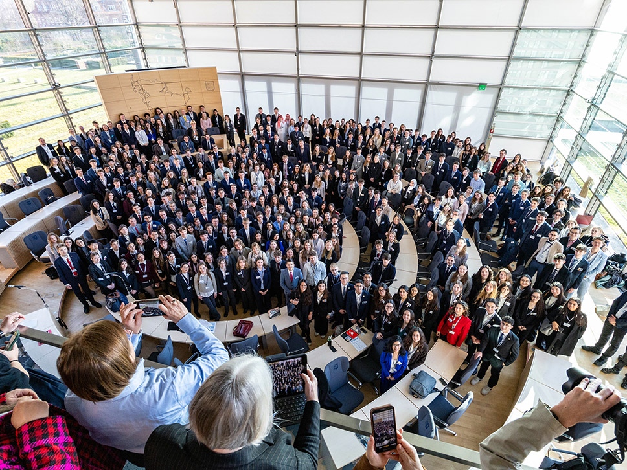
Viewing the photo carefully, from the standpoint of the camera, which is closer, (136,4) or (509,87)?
(509,87)

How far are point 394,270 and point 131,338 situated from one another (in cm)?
554

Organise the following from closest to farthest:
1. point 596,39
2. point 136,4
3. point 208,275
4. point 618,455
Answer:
point 618,455, point 208,275, point 596,39, point 136,4

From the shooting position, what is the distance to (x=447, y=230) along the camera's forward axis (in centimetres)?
748

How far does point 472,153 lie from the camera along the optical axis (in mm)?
11126

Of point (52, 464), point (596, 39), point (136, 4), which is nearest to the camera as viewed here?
point (52, 464)

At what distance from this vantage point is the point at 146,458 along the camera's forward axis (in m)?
1.34

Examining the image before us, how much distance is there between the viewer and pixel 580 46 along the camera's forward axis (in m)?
11.5

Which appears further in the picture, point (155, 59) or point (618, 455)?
point (155, 59)

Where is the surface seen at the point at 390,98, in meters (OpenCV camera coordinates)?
(3.35, -5.92, 14.23)

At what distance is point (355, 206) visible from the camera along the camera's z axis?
9729 mm

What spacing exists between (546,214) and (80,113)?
16478 millimetres

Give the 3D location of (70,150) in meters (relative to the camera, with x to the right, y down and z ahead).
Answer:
(-8.41, -2.94, 11.83)

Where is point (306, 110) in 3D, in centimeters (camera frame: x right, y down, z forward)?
(-28, -591, 1576)

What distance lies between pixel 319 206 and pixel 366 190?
1.69 meters

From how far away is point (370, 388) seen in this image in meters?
5.86

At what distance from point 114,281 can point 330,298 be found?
4.48m

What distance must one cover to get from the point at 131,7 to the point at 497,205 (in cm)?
1773

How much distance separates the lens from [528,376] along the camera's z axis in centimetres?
505

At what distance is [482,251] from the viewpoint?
8.73 m

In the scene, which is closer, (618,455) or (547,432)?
(547,432)

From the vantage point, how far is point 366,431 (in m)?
1.44

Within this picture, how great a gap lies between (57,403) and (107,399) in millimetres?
886
